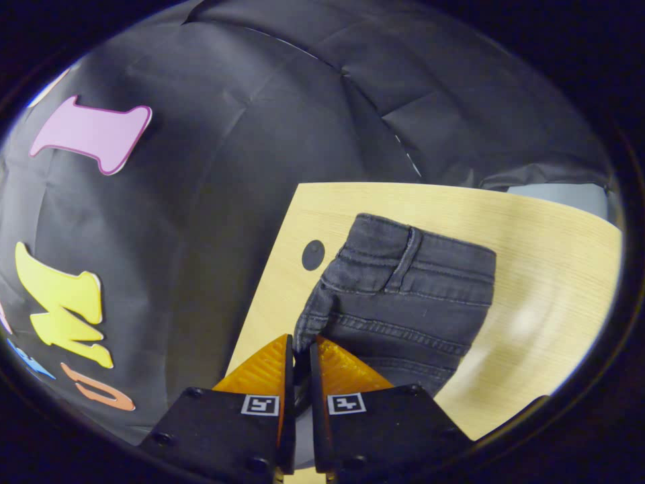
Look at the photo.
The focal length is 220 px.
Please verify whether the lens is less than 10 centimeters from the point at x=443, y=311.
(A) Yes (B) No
B
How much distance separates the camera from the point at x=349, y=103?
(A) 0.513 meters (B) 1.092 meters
A
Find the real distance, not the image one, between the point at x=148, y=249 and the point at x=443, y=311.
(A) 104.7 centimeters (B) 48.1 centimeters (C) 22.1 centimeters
B
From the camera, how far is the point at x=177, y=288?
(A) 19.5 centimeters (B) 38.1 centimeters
B
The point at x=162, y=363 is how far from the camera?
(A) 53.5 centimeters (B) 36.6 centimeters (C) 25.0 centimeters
B
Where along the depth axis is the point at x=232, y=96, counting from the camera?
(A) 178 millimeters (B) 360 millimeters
B
